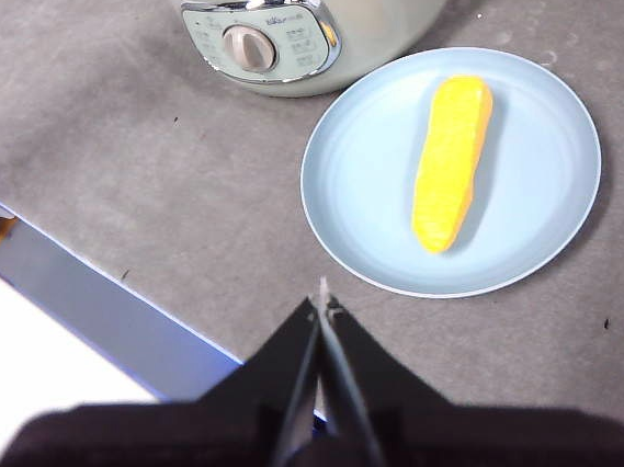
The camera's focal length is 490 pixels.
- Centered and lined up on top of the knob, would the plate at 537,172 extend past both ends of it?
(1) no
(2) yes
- 2
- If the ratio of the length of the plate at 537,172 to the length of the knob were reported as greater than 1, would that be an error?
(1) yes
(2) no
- 2
